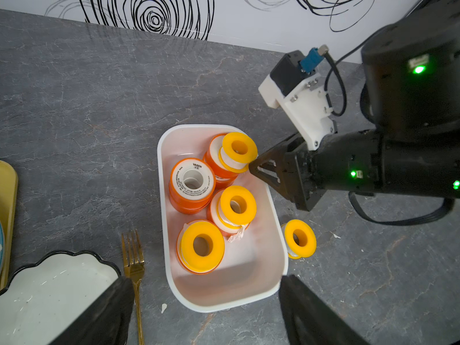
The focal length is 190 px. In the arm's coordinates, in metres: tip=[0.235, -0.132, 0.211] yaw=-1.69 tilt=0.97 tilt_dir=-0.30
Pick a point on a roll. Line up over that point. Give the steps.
Roll: pixel (200, 241)
Spot straight below the gripper: (175, 281)
Error right in the picture ≈ 0.038 m
Error up in the picture ≈ 0.049 m
Picture right, in the arm's axes = (cos(yaw), sin(yaw)) = (cos(-1.69), sin(-1.69)) = (-0.119, -0.993)
Picture up, in the arm's axes = (-sin(yaw), cos(yaw)) = (0.993, -0.119)
Move = error right × picture right + error up × picture up = 0.038 × (-0.119, -0.993) + 0.049 × (0.993, -0.119) = (0.044, -0.044) m
Target = tip + move = (0.235, -0.132) + (0.044, -0.044) = (0.279, -0.176) m
Distance to move = √(0.044² + (-0.044)²) = 0.062 m
Lined up to begin with (within 0.02 m)? 0.062 ≥ 0.02, so no
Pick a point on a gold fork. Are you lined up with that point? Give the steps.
Gold fork: pixel (133, 260)
Spot straight below the gripper: (175, 281)
Error right in the picture ≈ -0.053 m
Error up in the picture ≈ 0.025 m
Picture right, in the arm's axes = (cos(yaw), sin(yaw)) = (cos(-1.69), sin(-1.69)) = (-0.119, -0.993)
Picture up, in the arm's axes = (-sin(yaw), cos(yaw)) = (0.993, -0.119)
Move = error right × picture right + error up × picture up = -0.053 × (-0.119, -0.993) + 0.025 × (0.993, -0.119) = (0.031, 0.050) m
Target = tip + move = (0.235, -0.132) + (0.031, 0.050) = (0.266, -0.082) m
Distance to move = √(0.031² + 0.050²) = 0.059 m
Lined up (within 0.02 m)? 0.059 ≥ 0.02, so no
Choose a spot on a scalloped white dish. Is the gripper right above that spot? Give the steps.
Scalloped white dish: pixel (51, 290)
Spot straight below the gripper: (175, 281)
Error right in the picture ≈ -0.143 m
Error up in the picture ≈ -0.008 m
Picture right, in the arm's axes = (cos(yaw), sin(yaw)) = (cos(-1.69), sin(-1.69)) = (-0.119, -0.993)
Picture up, in the arm's axes = (-sin(yaw), cos(yaw)) = (0.993, -0.119)
Move = error right × picture right + error up × picture up = -0.143 × (-0.119, -0.993) + (-0.008) × (0.993, -0.119) = (0.009, 0.143) m
Target = tip + move = (0.235, -0.132) + (0.009, 0.143) = (0.244, 0.011) m
Distance to move = √(0.009² + 0.143²) = 0.143 m
Lined up (within 0.02 m)? 0.143 ≥ 0.02, so no
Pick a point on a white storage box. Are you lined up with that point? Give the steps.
White storage box: pixel (245, 279)
Spot straight below the gripper: (175, 281)
Error right in the picture ≈ 0.112 m
Error up in the picture ≈ 0.002 m
Picture right, in the arm's axes = (cos(yaw), sin(yaw)) = (cos(-1.69), sin(-1.69)) = (-0.119, -0.993)
Picture up, in the arm's axes = (-sin(yaw), cos(yaw)) = (0.993, -0.119)
Move = error right × picture right + error up × picture up = 0.112 × (-0.119, -0.993) + 0.002 × (0.993, -0.119) = (-0.011, -0.111) m
Target = tip + move = (0.235, -0.132) + (-0.011, -0.111) = (0.224, -0.243) m
Distance to move = √((-0.011)² + (-0.111)²) = 0.112 m
Lined up (within 0.02 m)? 0.112 ≥ 0.02, so no
